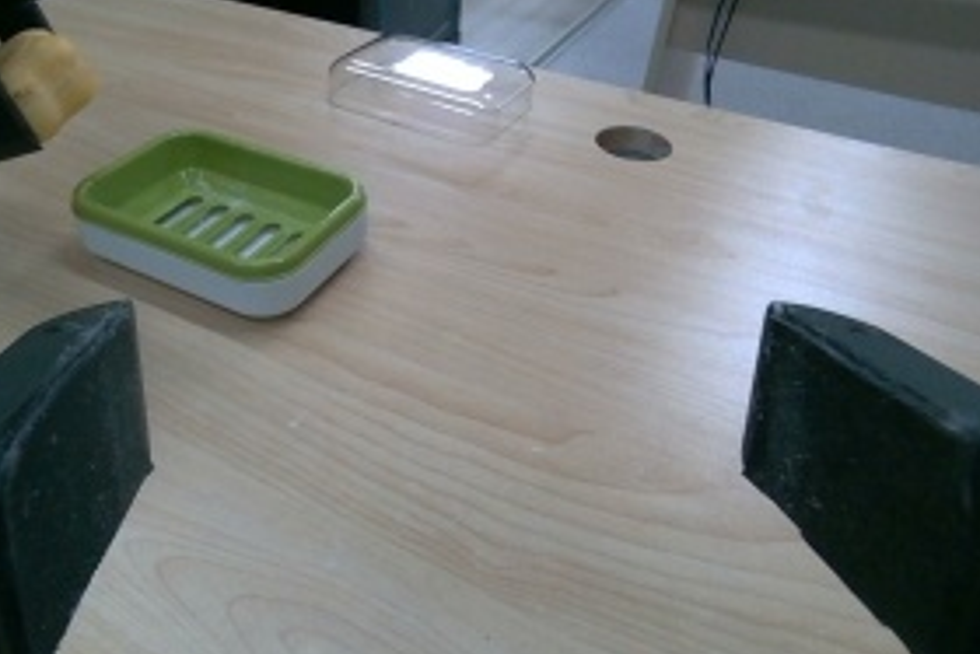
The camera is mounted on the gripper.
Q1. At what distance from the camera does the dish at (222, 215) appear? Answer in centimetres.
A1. Depth: 40.7 cm.

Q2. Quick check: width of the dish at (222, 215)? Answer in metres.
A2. 0.136 m or so.

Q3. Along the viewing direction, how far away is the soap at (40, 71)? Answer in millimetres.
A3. Around 324 mm.

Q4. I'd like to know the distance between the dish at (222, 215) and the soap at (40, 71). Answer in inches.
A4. My estimate is 4.5 in.

